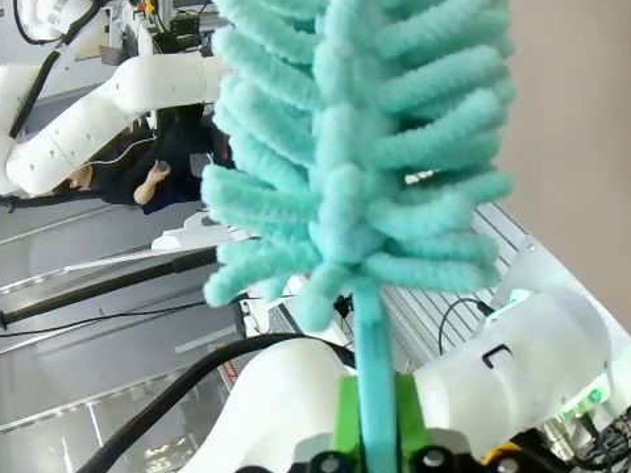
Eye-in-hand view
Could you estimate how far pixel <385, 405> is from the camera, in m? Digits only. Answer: 0.121
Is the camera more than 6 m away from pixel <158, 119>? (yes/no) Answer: no
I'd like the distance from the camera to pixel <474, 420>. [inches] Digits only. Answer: 15.1
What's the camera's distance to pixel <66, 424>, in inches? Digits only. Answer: 113.3
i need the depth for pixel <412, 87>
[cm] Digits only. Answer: 10.8
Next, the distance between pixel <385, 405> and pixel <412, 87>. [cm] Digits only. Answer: 8.2
